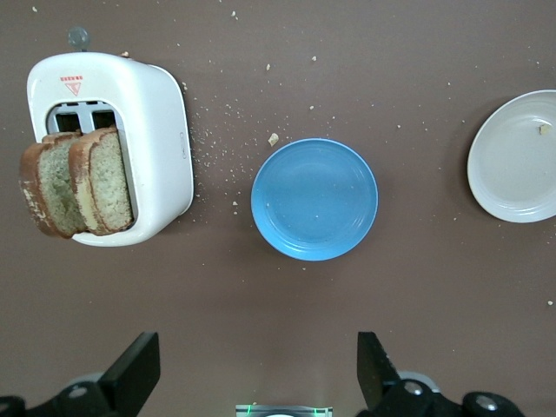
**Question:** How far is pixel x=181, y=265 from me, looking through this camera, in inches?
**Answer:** That's 23 inches.

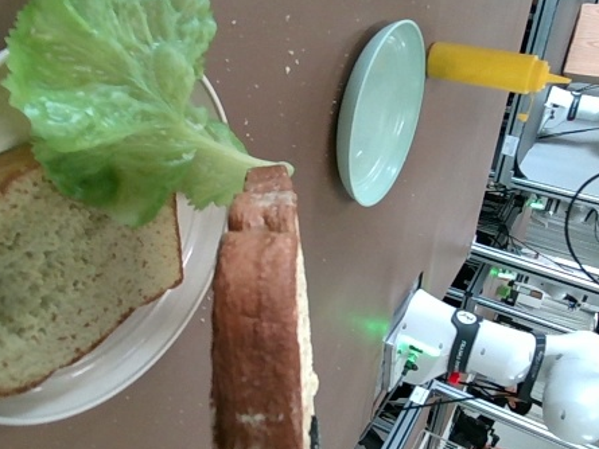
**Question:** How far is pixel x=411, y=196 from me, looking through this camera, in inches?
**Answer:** That's 33 inches.

